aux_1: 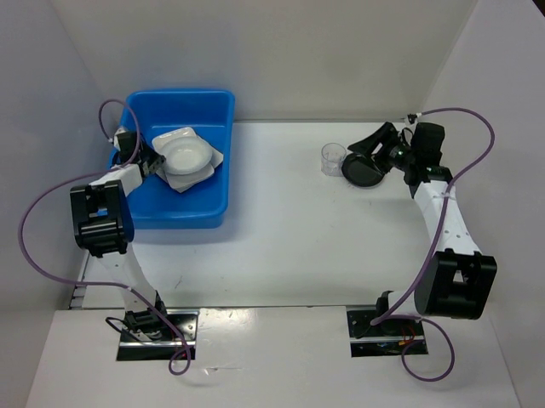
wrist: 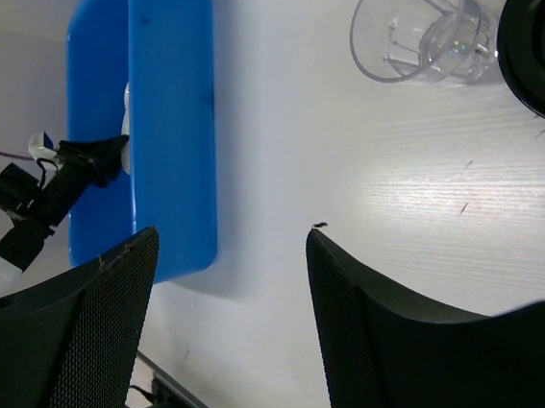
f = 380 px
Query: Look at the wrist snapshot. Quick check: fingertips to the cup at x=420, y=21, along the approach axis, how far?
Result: 9.0 inches.
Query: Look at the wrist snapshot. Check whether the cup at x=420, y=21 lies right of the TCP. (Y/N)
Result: Y.
